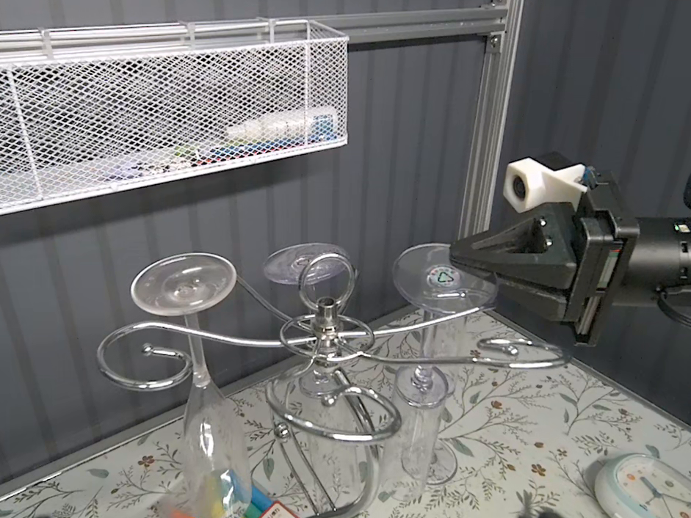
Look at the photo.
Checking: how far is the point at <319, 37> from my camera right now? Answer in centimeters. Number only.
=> 58.9
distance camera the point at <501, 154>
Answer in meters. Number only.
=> 0.902
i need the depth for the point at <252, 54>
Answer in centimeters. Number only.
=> 46.3
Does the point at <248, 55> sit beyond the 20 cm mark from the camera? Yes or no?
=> Yes.
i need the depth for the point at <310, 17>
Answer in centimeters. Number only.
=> 61.3
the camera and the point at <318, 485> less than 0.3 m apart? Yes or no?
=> No.
